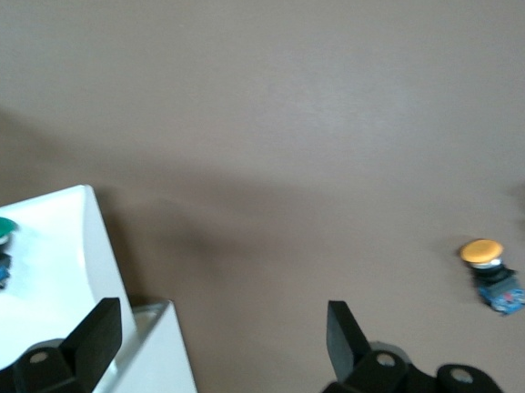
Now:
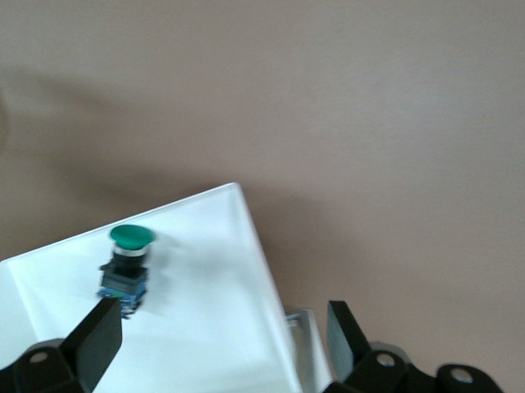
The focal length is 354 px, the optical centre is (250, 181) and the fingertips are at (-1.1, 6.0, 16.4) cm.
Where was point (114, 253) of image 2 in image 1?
out of view
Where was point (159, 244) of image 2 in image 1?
[22, 234]
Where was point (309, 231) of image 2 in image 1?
[174, 230]
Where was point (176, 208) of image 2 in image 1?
[36, 204]
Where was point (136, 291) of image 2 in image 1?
out of view
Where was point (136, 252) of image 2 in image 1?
out of view
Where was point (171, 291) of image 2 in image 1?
[29, 277]
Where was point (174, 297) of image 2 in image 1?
[33, 283]
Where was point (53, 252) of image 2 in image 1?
out of view
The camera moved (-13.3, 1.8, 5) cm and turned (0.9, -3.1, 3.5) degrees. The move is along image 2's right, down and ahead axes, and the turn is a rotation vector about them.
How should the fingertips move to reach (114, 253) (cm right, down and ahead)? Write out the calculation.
Same point in image 1: out of view, so can't triangulate
Depth by eye ≈ 31.0 cm
Right of the camera ≈ -12.1 cm
Down from the camera ≈ 6.3 cm
Offset = (right, down, depth) - fingertips = (-12.1, 6.3, 31.0) - (-1.1, 6.0, 16.4) = (-11.0, 0.3, 14.6) cm
Between the fingers? no
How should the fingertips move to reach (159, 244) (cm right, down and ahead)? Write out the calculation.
Same point in image 1: (22, 234)
Lens distortion: small
Corrected for the turn = (22, 234) rotated by (-0.9, 3.1, -3.5) degrees = (51, 251)
Shift in x = 51 - 159 = -108 px
Pixels from centre = 51 - 250 = -199 px
Depth = (focal length · move right - pixels from centre · move ahead) / shift = (354 · (-13.3) - (-199) · 5) / (-108) = (-4708.2 - (-995)) / (-108) = -3713.2 / (-108) = 34.4 cm
Right of the camera = (x - centre x) · depth / focal length = (159 - 250) · 34.4 / 354 = -8.8 cm
Down from the camera = (y - centre y) · depth / focal length = (244 - 181) · 34.4 / 354 = 6.1 cm
Offset = (right, down, depth) - fingertips = (-8.8, 6.1, 34.4) - (-1.1, 6.0, 16.4) = (-7.7, 0.1, 18.0) cm
Between the fingers? no
